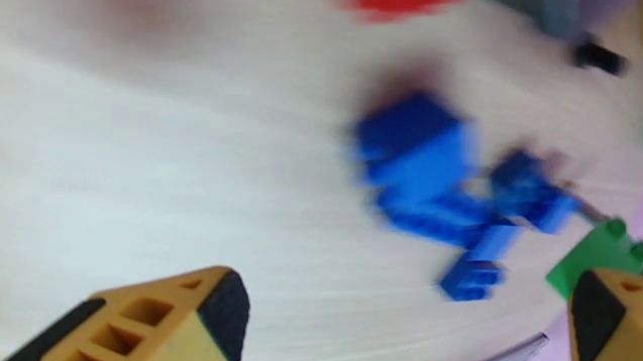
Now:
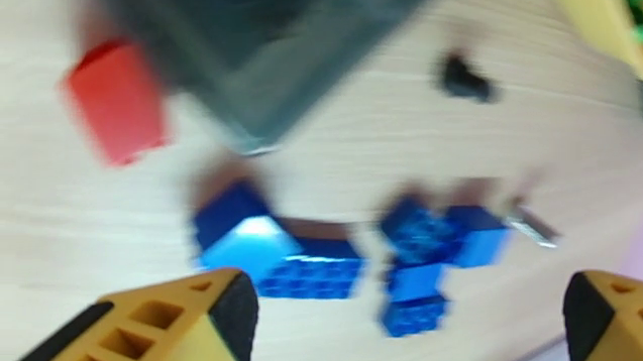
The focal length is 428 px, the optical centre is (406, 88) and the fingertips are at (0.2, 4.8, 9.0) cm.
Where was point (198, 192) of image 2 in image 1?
[377, 92]
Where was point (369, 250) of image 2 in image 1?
[475, 200]
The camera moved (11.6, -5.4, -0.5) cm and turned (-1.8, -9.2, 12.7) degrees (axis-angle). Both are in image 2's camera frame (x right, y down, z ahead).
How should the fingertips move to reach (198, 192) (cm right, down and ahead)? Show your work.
Match in image 1: (377, 92)
Lens distortion: too large to triangulate
Estimated depth ≈ 18.1 cm
Right of the camera ≈ -10.0 cm
Down from the camera ≈ 5.0 cm
Offset = (right, down, depth) - fingertips = (-10.0, 5.0, 18.1) - (0.2, 4.8, 9.0) = (-10.2, 0.2, 9.1) cm
Would the fingertips close on that exact spot? no
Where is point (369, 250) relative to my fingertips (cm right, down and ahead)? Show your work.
Match in image 1: (475, 200)
Lens distortion: small
With the camera's turn undone = (475, 200) rotated by (1.8, 9.2, -12.7) degrees = (569, 164)
Disparity in x = 569 - 369 = 200 px
Pixels from centre = 569 - 406 = 163 px
Depth = (focal length * move right - pixels from centre * move ahead) / disparity = (428 * 11.6 - 163 * (-0.5)) / 200 = (4964.8 - (-81.5)) / 200 = 5046.3 / 200 = 25.2 cm
Right of the camera ≈ -2.3 cm
Down from the camera ≈ 10.1 cm
Offset = (right, down, depth) - fingertips = (-2.3, 10.1, 25.2) - (0.2, 4.8, 9.0) = (-2.5, 5.3, 16.2) cm
Would the fingertips close on that exact spot? no
